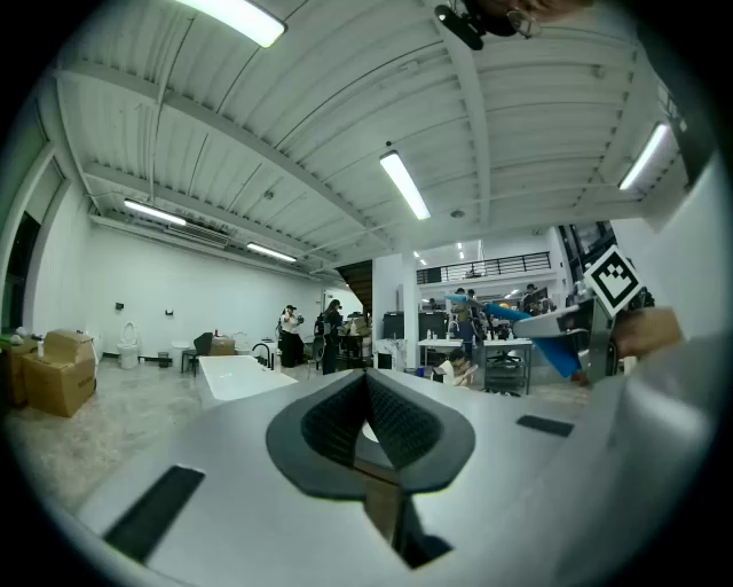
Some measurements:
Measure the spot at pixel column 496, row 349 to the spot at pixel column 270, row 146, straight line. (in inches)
150.6 inches.
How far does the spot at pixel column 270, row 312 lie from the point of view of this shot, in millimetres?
4382 millimetres.
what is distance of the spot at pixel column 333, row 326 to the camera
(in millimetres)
3071 millimetres.
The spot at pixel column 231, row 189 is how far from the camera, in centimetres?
190.4 centimetres.
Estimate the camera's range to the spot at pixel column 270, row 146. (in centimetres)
138.1 centimetres.
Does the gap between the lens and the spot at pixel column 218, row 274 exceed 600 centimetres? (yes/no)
No.
